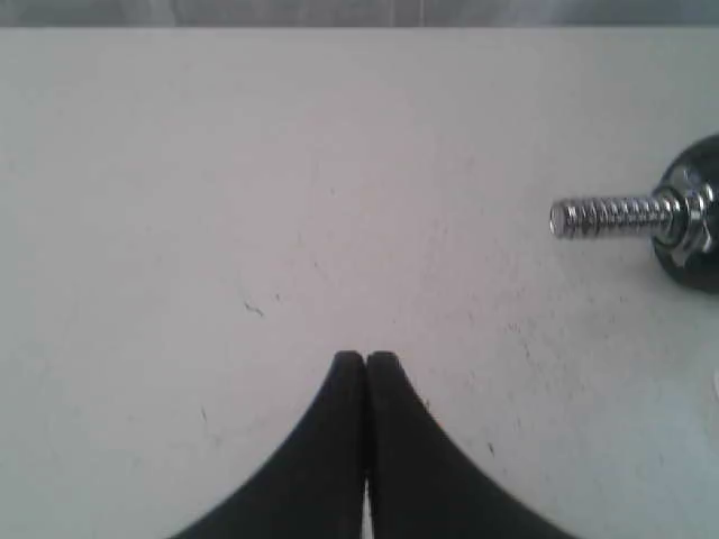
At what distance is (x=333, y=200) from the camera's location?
0.391 m

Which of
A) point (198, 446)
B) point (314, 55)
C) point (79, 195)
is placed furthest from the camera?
point (314, 55)

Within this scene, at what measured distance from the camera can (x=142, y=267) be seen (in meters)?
0.333

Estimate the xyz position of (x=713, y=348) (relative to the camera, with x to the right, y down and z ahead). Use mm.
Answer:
(189, 55, 296)

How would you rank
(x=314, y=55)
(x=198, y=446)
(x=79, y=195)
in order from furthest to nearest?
(x=314, y=55)
(x=79, y=195)
(x=198, y=446)

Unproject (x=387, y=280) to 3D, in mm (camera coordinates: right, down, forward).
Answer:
(18, 21, 329)

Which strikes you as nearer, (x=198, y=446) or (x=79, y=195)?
(x=198, y=446)

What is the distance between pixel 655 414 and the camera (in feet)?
0.862

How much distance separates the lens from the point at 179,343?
0.953 ft

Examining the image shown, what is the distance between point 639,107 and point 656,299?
27.6 centimetres

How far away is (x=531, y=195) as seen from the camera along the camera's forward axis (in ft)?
1.324

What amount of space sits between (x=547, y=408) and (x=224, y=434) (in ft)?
0.495

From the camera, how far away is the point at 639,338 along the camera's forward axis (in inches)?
11.78

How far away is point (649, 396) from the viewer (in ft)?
0.887

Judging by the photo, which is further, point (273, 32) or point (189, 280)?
point (273, 32)

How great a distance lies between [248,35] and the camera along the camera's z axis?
65.2 centimetres

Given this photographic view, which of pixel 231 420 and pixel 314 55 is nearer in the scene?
pixel 231 420

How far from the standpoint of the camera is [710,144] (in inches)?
12.52

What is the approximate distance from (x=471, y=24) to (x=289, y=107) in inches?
13.25

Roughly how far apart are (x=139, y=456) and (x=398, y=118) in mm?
349

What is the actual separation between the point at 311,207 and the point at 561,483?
0.228 m

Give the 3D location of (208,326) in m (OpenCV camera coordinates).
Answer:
(-0.080, 0.044, 0.299)

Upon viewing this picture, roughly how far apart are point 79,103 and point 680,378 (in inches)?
19.75
